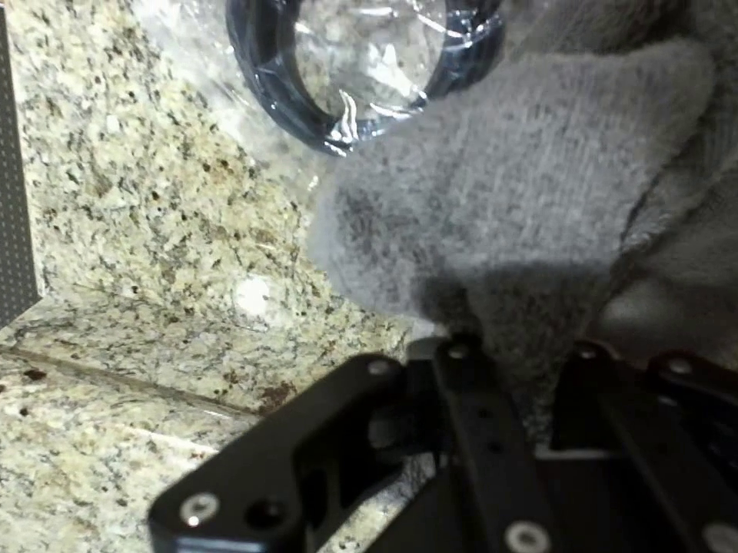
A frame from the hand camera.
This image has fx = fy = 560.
1. how far is the granite counter at (127, 192) from the surface at (84, 341) in real life
I need it in cm. A rough figure will do. Number only.
10
2. Is the surface at (350, 193) set back farther from the camera than the granite counter at (127, 192)?
nope
3. Find the distance between the grey cloth at (526, 169) and the camera. I need it in cm. A rough figure will do. Number only.
12
4. Let me know the depth of the surface at (102, 302). I need it in cm. A rough figure will do. Number only.
39
